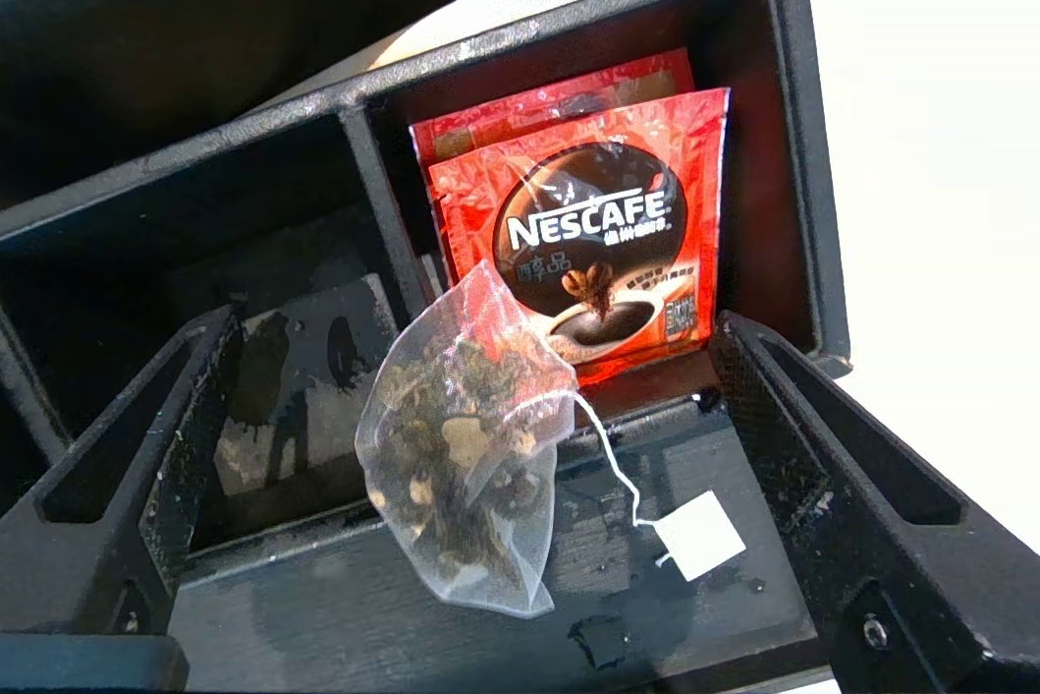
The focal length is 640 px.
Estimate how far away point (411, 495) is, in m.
0.115
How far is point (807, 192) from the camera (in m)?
0.113
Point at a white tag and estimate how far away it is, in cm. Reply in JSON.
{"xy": [696, 532], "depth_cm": 18.9}
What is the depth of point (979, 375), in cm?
19.0
